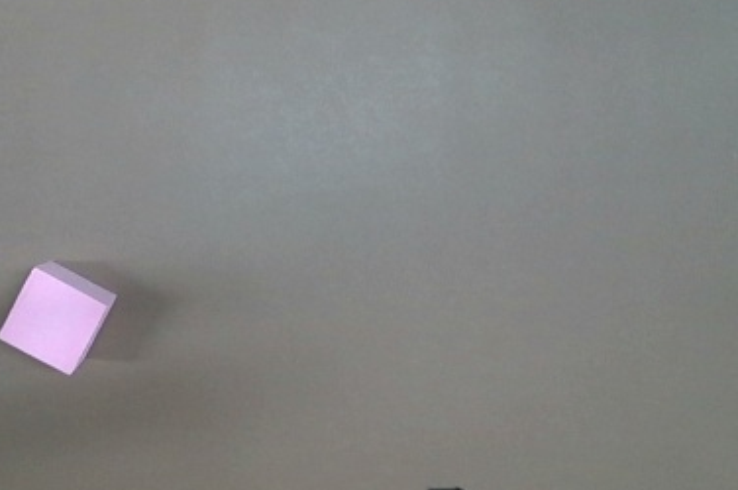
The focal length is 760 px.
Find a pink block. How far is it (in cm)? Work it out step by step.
Location: (57, 318)
Edge pixels: (35, 358), (78, 276)
Size in the image = √((78 - 35)² + (358 - 276)²) = 93 px
True size ≈ 6.8 cm
Depth = focal length · true size / size in the image = 760 · 6.8 / 93 = 55.6 cm
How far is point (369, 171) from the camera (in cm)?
63.3
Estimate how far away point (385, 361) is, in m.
0.64
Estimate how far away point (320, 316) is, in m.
0.64
